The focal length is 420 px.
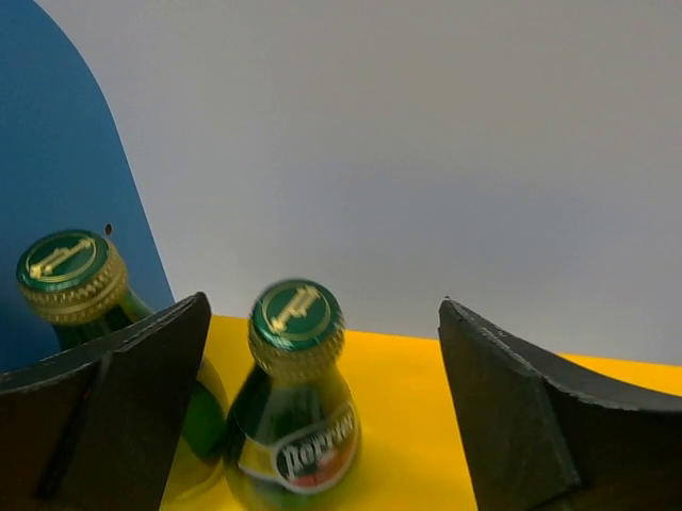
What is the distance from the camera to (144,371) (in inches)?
4.02

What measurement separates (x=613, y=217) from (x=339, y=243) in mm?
288

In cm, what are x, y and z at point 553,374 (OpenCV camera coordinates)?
(4.2, 2.3, 8.2)

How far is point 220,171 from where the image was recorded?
0.429 metres

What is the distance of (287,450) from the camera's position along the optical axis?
0.153 m

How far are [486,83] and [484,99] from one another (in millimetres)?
14

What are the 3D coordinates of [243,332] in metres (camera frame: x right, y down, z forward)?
(-0.075, 0.058, 0.325)

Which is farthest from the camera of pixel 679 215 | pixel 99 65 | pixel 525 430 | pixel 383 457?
pixel 679 215

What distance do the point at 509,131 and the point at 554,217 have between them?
0.118 meters

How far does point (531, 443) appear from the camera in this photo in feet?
0.257

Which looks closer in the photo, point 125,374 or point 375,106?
point 125,374

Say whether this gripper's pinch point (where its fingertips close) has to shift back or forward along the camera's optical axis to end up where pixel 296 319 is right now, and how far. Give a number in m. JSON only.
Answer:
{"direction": "back", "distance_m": 0.027}

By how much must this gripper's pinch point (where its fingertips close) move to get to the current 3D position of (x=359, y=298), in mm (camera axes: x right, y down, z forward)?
(33, 36, 410)

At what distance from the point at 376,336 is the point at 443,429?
8.4 centimetres

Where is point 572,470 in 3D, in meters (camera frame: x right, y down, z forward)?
(0.037, 0.033, 0.065)

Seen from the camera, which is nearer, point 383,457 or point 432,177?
point 383,457

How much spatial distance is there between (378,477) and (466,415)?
0.176m

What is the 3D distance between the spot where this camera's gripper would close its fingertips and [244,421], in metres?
0.055

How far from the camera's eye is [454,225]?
1.493ft

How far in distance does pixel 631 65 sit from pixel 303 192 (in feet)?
0.986

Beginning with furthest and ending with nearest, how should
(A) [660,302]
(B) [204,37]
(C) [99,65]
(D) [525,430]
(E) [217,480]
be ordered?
(A) [660,302], (C) [99,65], (B) [204,37], (E) [217,480], (D) [525,430]

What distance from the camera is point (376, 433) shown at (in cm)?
28.3

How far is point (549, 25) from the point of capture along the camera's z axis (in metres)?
0.302

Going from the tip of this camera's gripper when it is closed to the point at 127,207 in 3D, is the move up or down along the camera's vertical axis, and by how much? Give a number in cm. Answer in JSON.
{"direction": "up", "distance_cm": 4.6}

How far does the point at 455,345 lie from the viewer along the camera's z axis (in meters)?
0.128

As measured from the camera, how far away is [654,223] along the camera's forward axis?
0.418 meters
